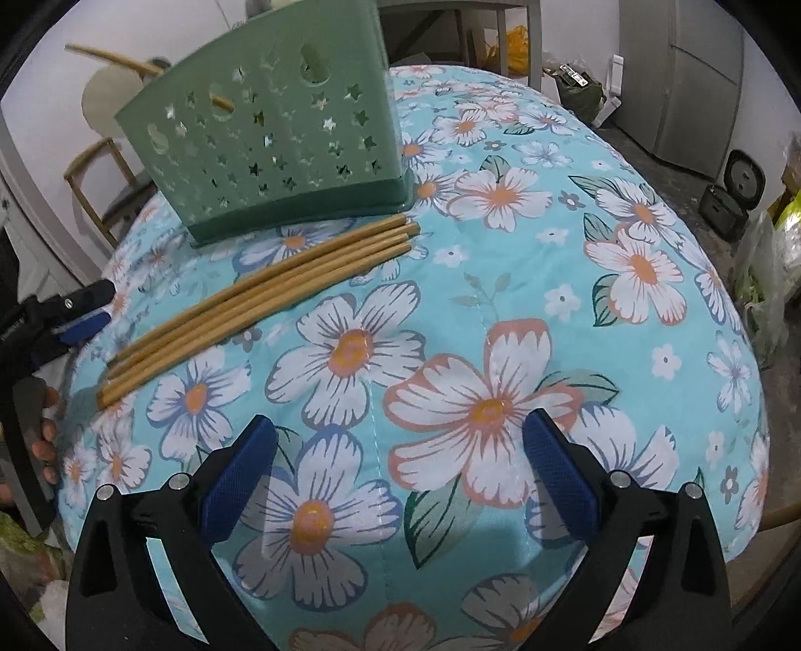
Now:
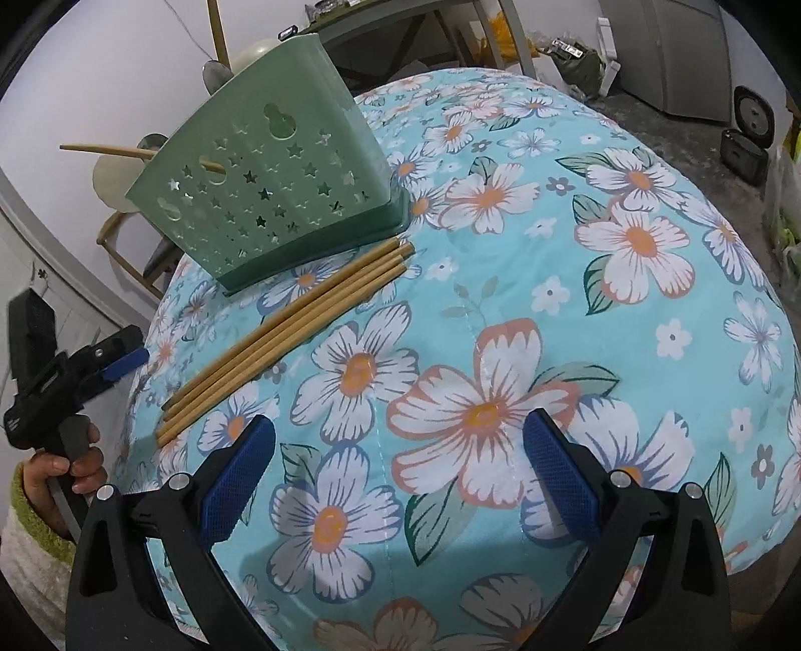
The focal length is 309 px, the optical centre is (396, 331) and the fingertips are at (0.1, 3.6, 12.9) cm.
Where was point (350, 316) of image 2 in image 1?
[343, 288]
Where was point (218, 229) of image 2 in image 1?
[205, 171]
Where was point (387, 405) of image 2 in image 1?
[385, 390]
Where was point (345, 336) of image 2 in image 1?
[339, 308]
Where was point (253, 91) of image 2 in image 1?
[294, 26]
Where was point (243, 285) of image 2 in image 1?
[215, 238]
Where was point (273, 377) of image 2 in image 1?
[243, 344]
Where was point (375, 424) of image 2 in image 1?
[370, 410]
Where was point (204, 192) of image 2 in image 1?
[202, 125]
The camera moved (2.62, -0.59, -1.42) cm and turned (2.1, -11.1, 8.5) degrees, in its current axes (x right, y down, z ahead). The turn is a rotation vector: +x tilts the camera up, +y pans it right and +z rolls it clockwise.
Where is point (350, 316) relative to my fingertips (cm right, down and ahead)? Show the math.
Same point in image 1: (343, 288)
Lens distortion: small
With the camera's turn undone = (343, 288) rotated by (-2.1, 11.1, -8.5) degrees = (398, 304)
Shift in x = 398 - 350 = 48 px
Pixels from centre = 398 - 396 = 2 px
Depth = (focal length * move right - pixels from centre * move ahead) / shift = (309 * 2.62 - 2 * (-1.42)) / 48 = (809.58 - (-2.84)) / 48 = 812.42 / 48 = 16.9 cm
Right of the camera = (x - centre x) * depth / focal length = (350 - 396) * 16.9 / 309 = -2.5 cm
Down from the camera = (y - centre y) * depth / focal length = (316 - 331) * 16.9 / 309 = -0.8 cm
From the fingertips = (right, down, depth) - fingertips = (-2.5, -0.8, 16.9) - (0.1, 3.6, 12.9) = (-2.6, -4.4, 4.0) cm
Between the fingers? no
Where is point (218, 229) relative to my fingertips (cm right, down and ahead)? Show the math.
Same point in image 1: (205, 171)
Lens distortion: too large to triangulate
Depth: about 19.7 cm
Right of the camera: about -13.6 cm
Down from the camera: about -7.8 cm
From the fingertips = (right, down, depth) - fingertips = (-13.6, -7.8, 19.7) - (0.1, 3.6, 12.9) = (-13.7, -11.4, 6.8) cm
Between the fingers? no
